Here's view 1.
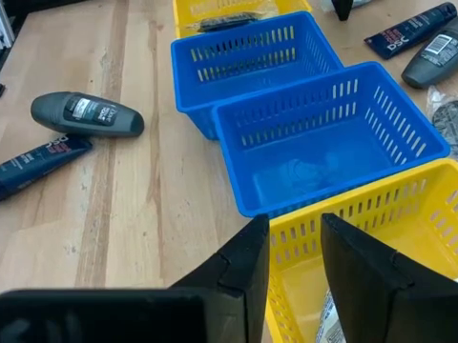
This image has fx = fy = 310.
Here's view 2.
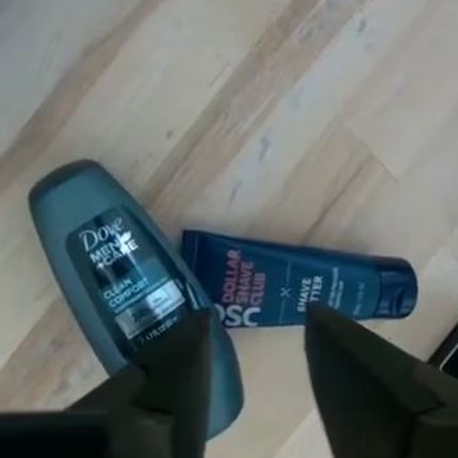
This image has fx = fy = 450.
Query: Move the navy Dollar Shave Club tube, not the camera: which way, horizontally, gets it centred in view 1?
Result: right
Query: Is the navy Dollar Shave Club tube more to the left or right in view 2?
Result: right
